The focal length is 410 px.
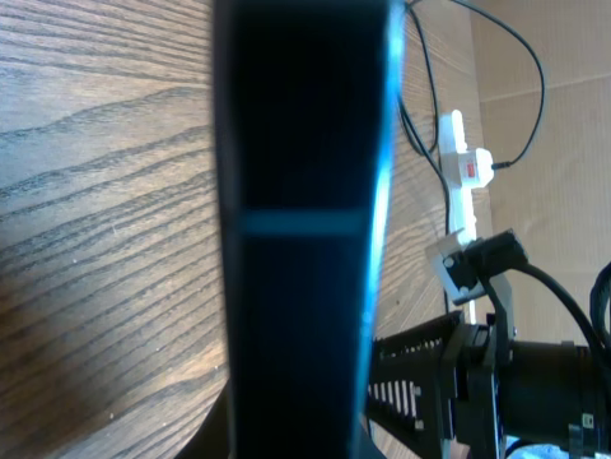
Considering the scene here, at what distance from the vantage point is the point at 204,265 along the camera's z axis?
191 mm

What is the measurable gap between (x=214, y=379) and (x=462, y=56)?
2.535ft

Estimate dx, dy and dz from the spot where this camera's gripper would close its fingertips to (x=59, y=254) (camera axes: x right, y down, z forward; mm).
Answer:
(-78, -26, 40)

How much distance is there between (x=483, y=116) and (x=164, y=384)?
0.969 m

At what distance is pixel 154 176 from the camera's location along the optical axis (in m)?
0.171

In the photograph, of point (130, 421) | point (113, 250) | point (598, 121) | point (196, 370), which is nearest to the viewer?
point (130, 421)

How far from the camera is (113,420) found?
63 mm

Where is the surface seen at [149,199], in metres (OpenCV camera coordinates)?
(-0.064, -0.012, 0.168)

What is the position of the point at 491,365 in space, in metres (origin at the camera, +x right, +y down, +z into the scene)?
(0.102, 0.074, 0.230)

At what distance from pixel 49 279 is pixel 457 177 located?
53.0 centimetres

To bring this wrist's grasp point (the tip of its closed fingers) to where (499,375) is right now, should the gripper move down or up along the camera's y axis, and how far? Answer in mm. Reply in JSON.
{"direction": "down", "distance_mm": 49}

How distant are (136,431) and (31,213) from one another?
0.097 metres

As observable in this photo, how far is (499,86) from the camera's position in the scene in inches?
34.79

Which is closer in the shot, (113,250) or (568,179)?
(113,250)

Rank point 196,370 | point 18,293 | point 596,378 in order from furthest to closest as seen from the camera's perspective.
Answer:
1. point 596,378
2. point 196,370
3. point 18,293

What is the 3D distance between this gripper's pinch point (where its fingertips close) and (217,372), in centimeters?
11.1

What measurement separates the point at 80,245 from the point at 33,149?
35 millimetres

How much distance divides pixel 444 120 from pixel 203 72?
17.34 inches

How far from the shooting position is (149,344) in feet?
0.536

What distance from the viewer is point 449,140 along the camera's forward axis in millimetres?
565

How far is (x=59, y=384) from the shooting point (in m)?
0.133

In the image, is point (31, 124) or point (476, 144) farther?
point (476, 144)

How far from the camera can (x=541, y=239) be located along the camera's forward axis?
90.9cm

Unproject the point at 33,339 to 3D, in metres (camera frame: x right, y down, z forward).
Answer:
(-0.086, 0.035, 0.127)

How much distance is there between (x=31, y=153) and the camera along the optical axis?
130 millimetres

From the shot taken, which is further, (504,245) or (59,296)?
(504,245)

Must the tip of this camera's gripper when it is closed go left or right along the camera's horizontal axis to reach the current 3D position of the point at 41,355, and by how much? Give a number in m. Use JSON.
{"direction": "left", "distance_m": 0.080}
